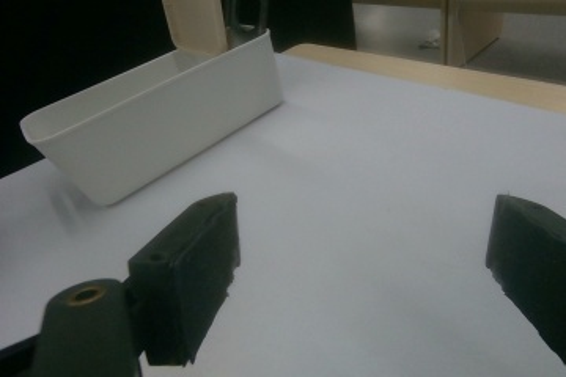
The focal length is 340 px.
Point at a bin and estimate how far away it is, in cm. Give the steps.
Pixel: (158, 118)
Endpoints: (57, 164), (276, 69)
Size in the image = √((276 - 57)² + (164 - 69)²) = 239 px
Real size ≈ 25.6 cm
Distance from the camera = focal length · real size / size in the image = 340 · 25.6 / 239 = 36.4 cm
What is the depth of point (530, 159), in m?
0.30
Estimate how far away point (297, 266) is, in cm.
26.7
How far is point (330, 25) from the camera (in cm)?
140.3
